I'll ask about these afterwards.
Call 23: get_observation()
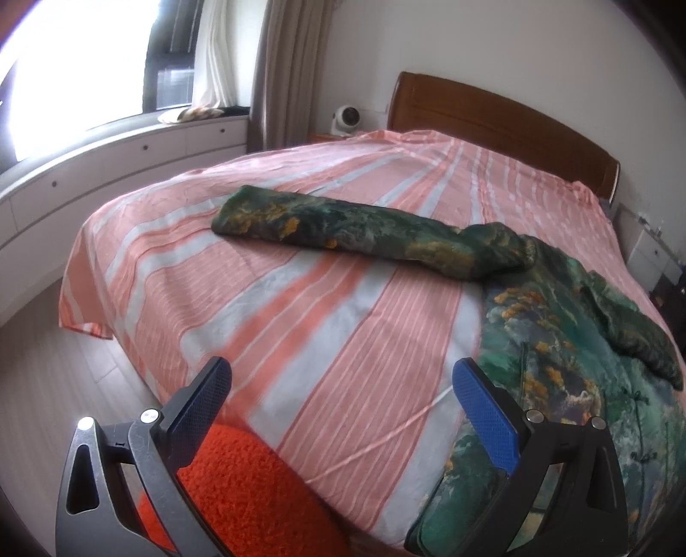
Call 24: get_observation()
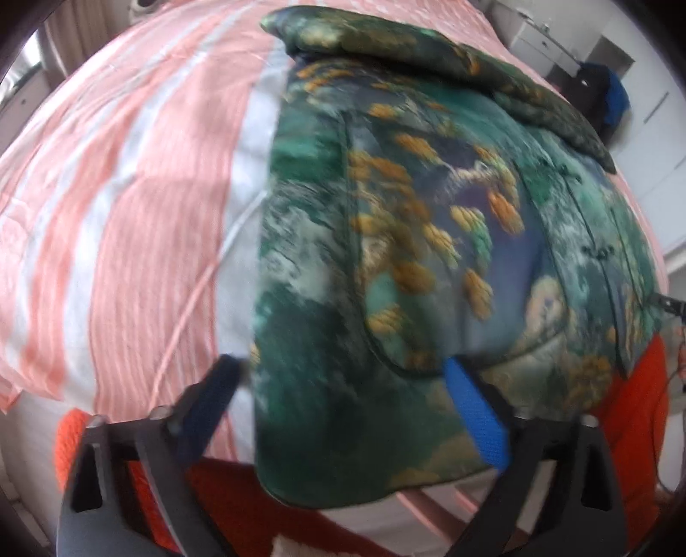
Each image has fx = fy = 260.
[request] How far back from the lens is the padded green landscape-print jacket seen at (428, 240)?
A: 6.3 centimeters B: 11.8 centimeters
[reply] B: 11.8 centimeters
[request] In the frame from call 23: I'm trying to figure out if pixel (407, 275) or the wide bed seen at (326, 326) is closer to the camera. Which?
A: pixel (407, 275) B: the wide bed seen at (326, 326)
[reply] B: the wide bed seen at (326, 326)
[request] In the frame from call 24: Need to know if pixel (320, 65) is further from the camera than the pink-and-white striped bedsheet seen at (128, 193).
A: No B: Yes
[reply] B: Yes
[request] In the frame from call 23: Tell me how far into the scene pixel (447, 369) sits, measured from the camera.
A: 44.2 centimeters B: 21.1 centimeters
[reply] B: 21.1 centimeters
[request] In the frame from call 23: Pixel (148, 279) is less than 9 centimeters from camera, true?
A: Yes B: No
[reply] B: No
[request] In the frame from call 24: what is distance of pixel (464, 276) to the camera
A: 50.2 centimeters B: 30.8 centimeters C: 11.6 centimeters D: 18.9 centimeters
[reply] C: 11.6 centimeters
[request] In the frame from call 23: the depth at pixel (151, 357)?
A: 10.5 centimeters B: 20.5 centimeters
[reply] B: 20.5 centimeters
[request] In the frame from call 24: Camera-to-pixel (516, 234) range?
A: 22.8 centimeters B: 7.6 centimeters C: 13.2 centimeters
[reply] C: 13.2 centimeters
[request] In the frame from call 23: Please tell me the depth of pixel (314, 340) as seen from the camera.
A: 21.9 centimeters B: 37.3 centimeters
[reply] A: 21.9 centimeters
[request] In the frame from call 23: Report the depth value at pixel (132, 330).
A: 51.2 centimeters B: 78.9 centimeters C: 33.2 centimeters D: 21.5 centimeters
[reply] D: 21.5 centimeters
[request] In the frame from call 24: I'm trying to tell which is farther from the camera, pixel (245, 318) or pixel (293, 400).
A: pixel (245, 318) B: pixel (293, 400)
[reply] A: pixel (245, 318)
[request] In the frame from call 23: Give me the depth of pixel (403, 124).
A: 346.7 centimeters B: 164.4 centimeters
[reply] B: 164.4 centimeters
